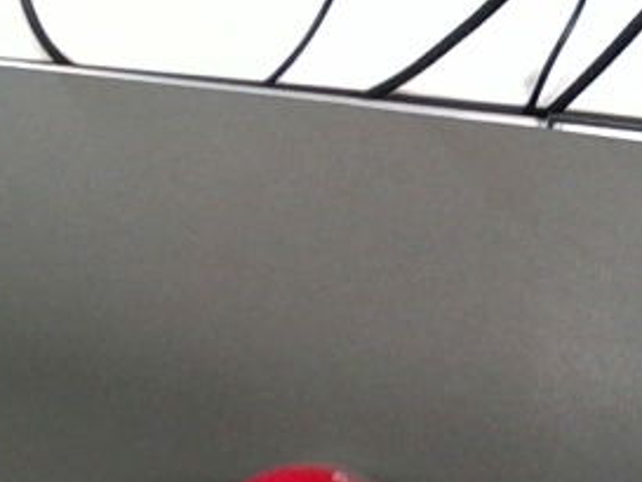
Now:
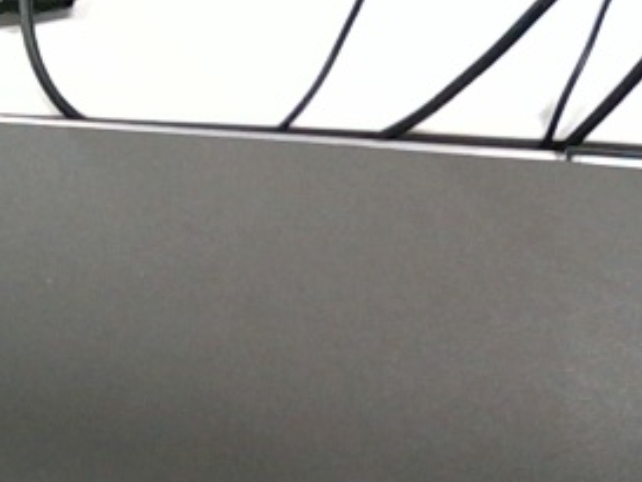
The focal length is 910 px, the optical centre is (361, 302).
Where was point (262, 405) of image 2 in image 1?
[236, 354]
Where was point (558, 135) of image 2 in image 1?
[541, 102]
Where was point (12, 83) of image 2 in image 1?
[3, 26]
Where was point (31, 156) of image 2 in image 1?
[19, 99]
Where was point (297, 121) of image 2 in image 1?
[284, 76]
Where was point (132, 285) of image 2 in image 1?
[114, 231]
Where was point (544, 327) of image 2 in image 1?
[516, 290]
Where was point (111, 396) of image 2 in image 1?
[88, 338]
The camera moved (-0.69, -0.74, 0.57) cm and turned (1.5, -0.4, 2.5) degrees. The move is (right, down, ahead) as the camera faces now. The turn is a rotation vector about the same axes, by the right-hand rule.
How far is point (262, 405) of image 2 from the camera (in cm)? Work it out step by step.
In image 1: (236, 354)
Lens distortion: small
With the camera's turn undone = (236, 354) rotated by (-1.5, 0.4, -2.5) degrees = (245, 383)
Shift in y = 383 - 405 = -22 px
Pixels from centre = 383 - 302 = 81 px
Depth = (focal length * move down - pixels from centre * move ahead) / shift = (910 * (-0.74) - 81 * 0.57) / (-22) = (-673.4 - 46.17) / (-22) = -719.57 / (-22) = 32.7 cm
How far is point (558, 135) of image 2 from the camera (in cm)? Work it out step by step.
In image 1: (541, 102)
Lens distortion: small
With the camera's turn undone = (541, 102) rotated by (-1.5, 0.4, -2.5) degrees = (538, 119)
Shift in x = 538 - 558 = -20 px
Pixels from centre = 538 - 361 = 177 px
Depth = (focal length * move right - pixels from centre * move ahead) / shift = (910 * (-0.69) - 177 * 0.57) / (-20) = (-627.9 - 100.89) / (-20) = -728.79 / (-20) = 36.4 cm
